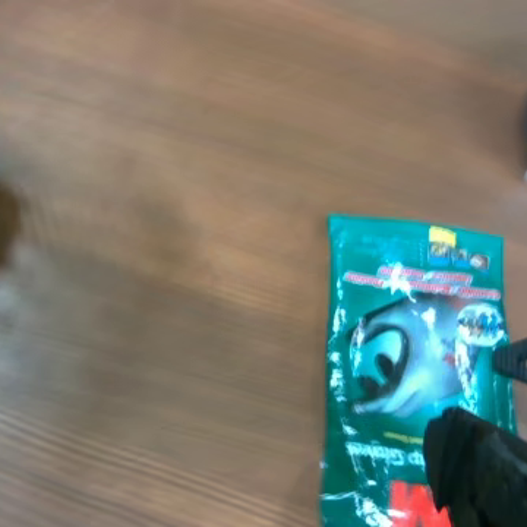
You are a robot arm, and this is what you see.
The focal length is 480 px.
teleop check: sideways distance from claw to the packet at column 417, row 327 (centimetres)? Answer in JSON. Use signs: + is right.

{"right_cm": 16.1}

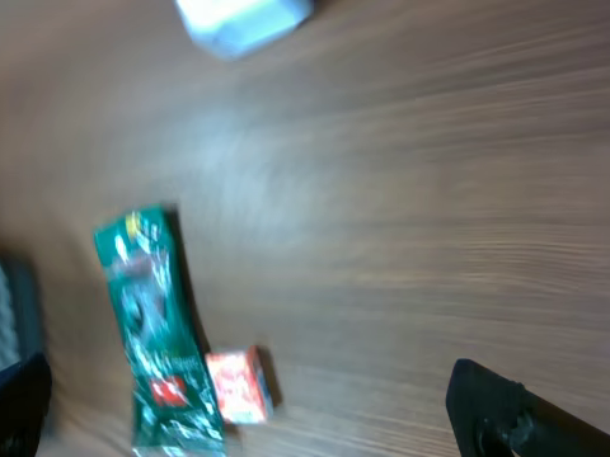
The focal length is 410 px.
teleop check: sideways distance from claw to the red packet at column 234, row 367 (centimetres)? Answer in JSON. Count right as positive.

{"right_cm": -1.7}

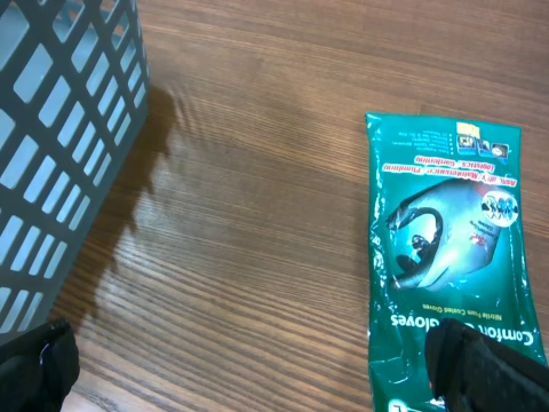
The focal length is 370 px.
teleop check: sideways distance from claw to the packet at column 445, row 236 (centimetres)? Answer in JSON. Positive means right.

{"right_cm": 15.5}

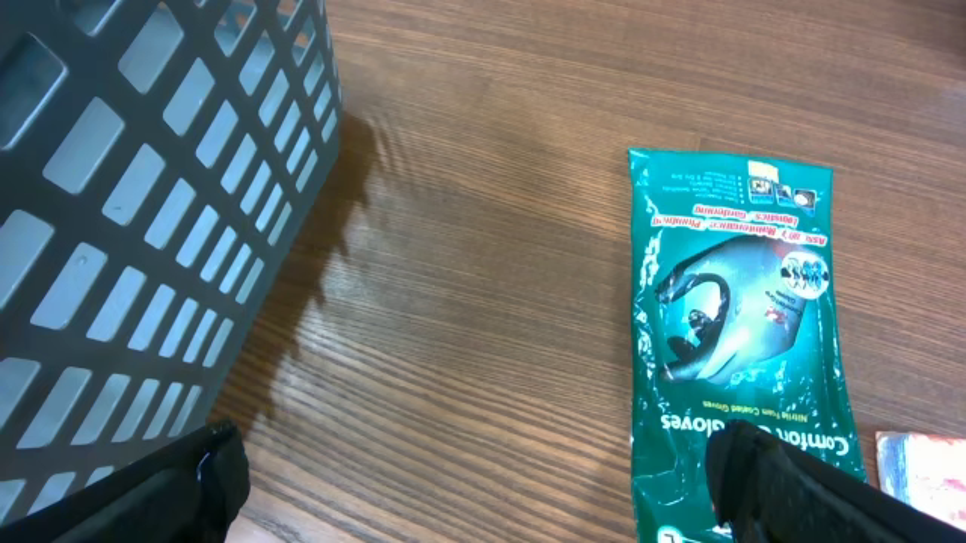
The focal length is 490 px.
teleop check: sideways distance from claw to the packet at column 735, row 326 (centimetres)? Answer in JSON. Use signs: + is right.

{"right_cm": 15.5}

